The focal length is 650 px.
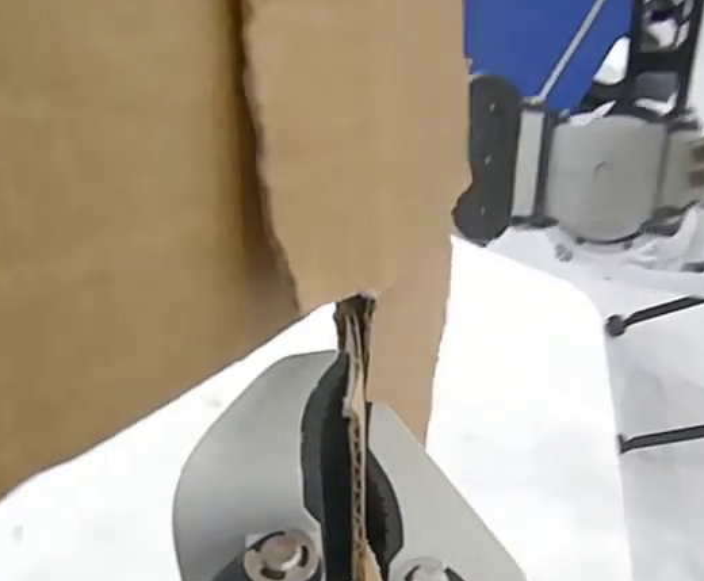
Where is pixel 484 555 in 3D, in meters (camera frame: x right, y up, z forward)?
(0.019, -0.038, 0.090)

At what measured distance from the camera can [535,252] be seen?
1969mm

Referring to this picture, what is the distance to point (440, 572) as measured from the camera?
0.275 ft

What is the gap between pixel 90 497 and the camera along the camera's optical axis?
0.39 metres

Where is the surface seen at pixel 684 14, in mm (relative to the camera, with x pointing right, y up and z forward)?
(151, 125, 314)

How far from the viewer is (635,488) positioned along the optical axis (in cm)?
147.1

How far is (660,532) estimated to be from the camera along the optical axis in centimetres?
140.4

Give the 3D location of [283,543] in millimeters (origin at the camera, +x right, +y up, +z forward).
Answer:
(-10, -35, 86)

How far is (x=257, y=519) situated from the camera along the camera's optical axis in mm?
94

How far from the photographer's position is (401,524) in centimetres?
9.4

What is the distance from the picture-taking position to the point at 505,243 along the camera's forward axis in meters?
1.94

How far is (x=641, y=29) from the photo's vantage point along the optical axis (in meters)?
0.33
